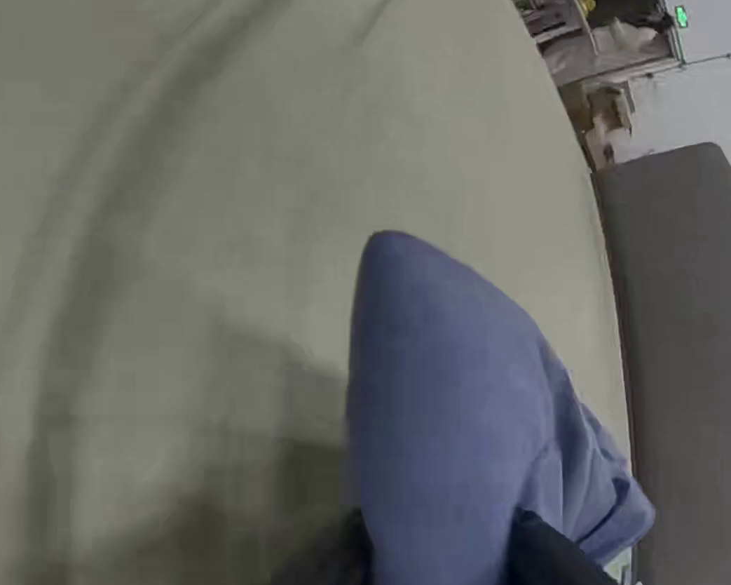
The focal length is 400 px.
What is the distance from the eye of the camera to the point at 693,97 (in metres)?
4.51

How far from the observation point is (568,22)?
224.8cm

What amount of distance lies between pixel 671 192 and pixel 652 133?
6.48 meters

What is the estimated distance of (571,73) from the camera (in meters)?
5.27

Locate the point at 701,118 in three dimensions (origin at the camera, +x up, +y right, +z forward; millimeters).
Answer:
(3246, 5526, 4754)

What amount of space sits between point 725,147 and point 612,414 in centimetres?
802.9

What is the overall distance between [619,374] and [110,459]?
93.7 centimetres

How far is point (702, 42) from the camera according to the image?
3.71 m

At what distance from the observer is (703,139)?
5064mm

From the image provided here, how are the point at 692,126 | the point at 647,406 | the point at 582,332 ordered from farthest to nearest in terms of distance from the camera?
the point at 692,126 → the point at 647,406 → the point at 582,332

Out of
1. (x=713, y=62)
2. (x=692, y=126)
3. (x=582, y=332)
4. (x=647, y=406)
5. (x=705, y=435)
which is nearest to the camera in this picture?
(x=582, y=332)

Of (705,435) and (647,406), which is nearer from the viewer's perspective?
(705,435)

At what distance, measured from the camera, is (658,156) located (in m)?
1.08

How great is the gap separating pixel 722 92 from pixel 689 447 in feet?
23.57

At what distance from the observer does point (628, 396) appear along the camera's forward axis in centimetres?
80.2

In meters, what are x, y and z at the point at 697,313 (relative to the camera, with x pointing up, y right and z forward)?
(-0.037, 0.834, 0.770)

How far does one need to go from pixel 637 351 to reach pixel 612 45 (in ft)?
10.93

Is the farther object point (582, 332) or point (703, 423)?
point (703, 423)

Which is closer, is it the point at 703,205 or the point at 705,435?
the point at 705,435

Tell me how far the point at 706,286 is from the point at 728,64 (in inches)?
259.72

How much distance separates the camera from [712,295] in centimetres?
75.7

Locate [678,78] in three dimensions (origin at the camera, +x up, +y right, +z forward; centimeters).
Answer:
(361.1, 468.8, 438.5)

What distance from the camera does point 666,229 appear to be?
0.94 metres
